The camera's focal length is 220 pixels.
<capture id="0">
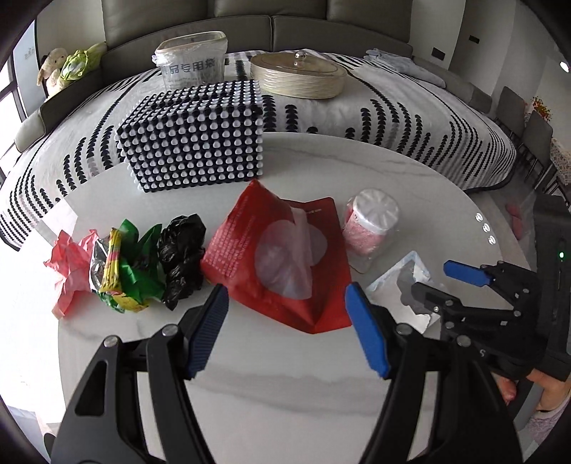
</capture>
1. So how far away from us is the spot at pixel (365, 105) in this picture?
About 17.8 inches.
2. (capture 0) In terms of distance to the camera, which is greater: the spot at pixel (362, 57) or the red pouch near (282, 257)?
The spot at pixel (362, 57).
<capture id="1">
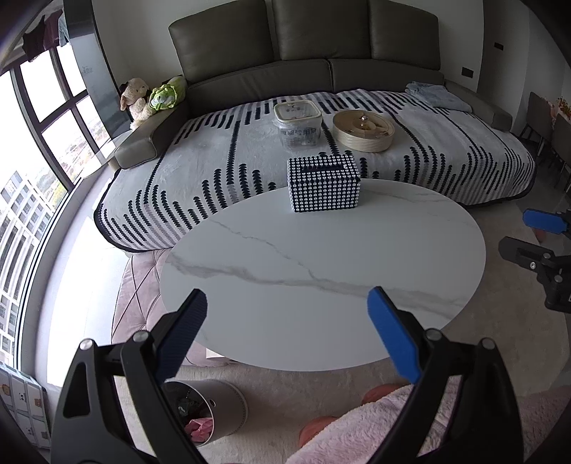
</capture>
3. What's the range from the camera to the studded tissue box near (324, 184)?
About 21.1 inches.
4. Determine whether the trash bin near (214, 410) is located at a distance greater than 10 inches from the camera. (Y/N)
Y.
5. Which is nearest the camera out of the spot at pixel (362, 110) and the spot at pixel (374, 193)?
The spot at pixel (374, 193).
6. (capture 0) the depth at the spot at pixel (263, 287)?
About 6.6 inches.
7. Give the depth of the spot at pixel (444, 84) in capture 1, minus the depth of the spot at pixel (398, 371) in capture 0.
39.2 inches.
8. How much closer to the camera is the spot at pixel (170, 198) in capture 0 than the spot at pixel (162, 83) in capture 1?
33.0 inches.
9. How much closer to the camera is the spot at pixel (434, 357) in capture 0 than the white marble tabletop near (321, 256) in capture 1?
18.3 inches.
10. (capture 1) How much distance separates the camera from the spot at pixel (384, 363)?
About 25.9 inches.
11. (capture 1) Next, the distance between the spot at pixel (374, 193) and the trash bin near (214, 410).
About 30.9 inches.
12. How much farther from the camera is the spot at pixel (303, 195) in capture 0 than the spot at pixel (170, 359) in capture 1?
8.2 inches.
